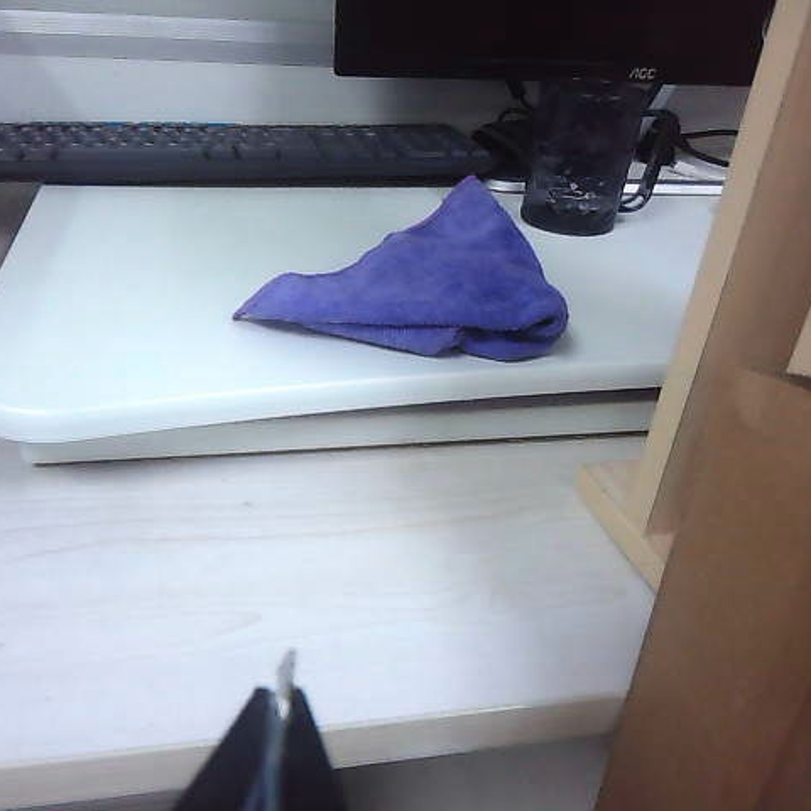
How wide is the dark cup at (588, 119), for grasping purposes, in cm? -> 6.9 cm wide.
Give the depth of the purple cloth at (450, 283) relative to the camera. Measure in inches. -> 15.7 in.
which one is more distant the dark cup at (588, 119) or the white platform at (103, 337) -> Looks like the dark cup.
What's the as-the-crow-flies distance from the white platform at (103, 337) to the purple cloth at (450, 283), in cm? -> About 18.0 cm.
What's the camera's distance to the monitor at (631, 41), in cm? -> 67.0 cm.
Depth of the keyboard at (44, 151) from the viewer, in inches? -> Roughly 25.0 in from the viewpoint.
